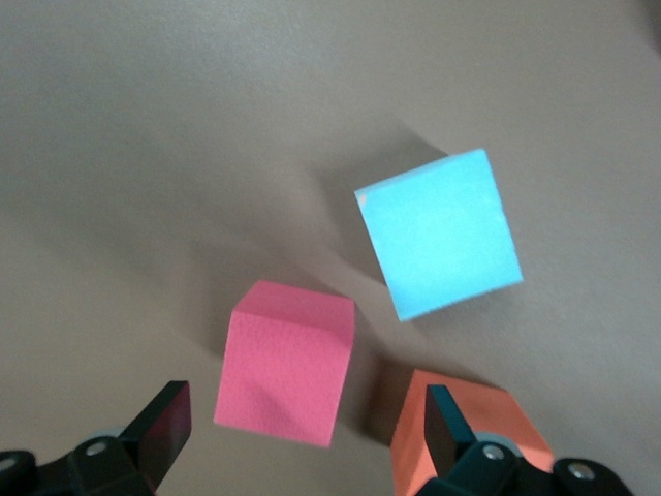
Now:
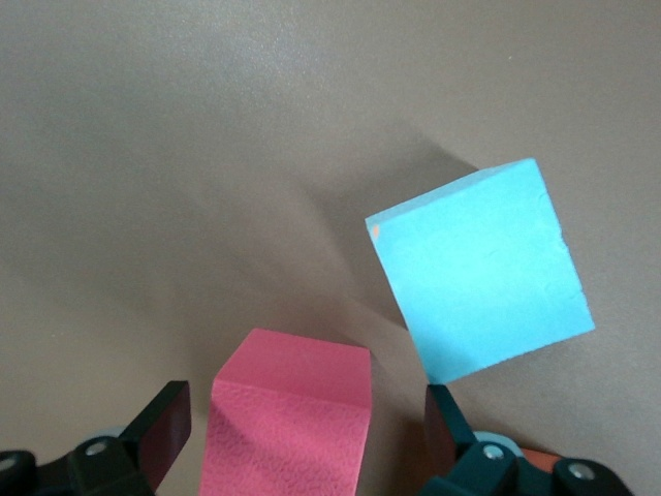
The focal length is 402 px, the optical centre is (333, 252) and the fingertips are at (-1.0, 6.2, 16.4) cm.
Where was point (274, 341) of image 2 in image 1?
[276, 289]
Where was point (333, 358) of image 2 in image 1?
[323, 302]
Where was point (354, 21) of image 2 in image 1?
[351, 26]
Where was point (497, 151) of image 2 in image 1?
[463, 140]
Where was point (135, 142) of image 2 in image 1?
[162, 119]
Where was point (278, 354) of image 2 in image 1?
[280, 299]
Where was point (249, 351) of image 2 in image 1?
[257, 296]
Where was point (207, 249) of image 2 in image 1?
[220, 213]
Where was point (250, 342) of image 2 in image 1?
[257, 289]
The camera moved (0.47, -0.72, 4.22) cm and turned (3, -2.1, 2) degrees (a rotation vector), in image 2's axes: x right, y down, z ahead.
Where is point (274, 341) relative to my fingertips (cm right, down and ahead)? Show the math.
Same point in image 1: (276, 289)
Lens distortion: small
With the camera's turn undone = (276, 289) rotated by (-3, 2.1, -2) degrees = (292, 312)
Disparity in y = 312 − 341 = -29 px
Pixels from centre = 312 − 252 = 60 px
Depth = (focal length × move down − pixels from centre × move ahead) ÷ disparity = (402 × (-0.72) − 60 × 4.22) ÷ (-29) = (-289.44 − 253.2) ÷ (-29) = -542.64 ÷ (-29) = 18.7 cm
Right of the camera = (x − centre x) × depth ÷ focal length = (274 − 333) × 18.7 ÷ 402 = -2.7 cm
Down from the camera = (y − centre y) × depth ÷ focal length = (341 − 252) × 18.7 ÷ 402 = 4.1 cm
From the fingertips = (right, down, depth) − fingertips = (-2.7, 4.1, 18.7) − (-1.0, 6.2, 16.4) = (-1.7, -2.1, 2.3) cm
If I closed now, would that point be between the fingertips? no
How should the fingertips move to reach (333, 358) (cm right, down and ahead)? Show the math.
Same point in image 1: (323, 302)
Lens distortion: small
With the camera's turn undone = (323, 302) rotated by (-3, 2.1, -2) degrees = (340, 324)
Disparity in y = 324 − 358 = -34 px
Pixels from centre = 324 − 252 = 72 px
Depth = (focal length × move down − pixels from centre × move ahead) ÷ disparity = (402 × (-0.72) − 72 × 4.22) ÷ (-34) = (-289.44 − 303.84) ÷ (-34) = -593.28 ÷ (-34) = 17.4 cm
Right of the camera = (x − centre x) × depth ÷ focal length = (333 − 333) × 17.4 ÷ 402 = 0.0 cm
Down from the camera = (y − centre y) × depth ÷ focal length = (358 − 252) × 17.4 ÷ 402 = 4.6 cm
From the fingertips = (right, down, depth) − fingertips = (0.0, 4.6, 17.4) − (-1.0, 6.2, 16.4) = (1.0, -1.6, 1.0) cm
If I closed now, would that point be between the fingertips? maybe
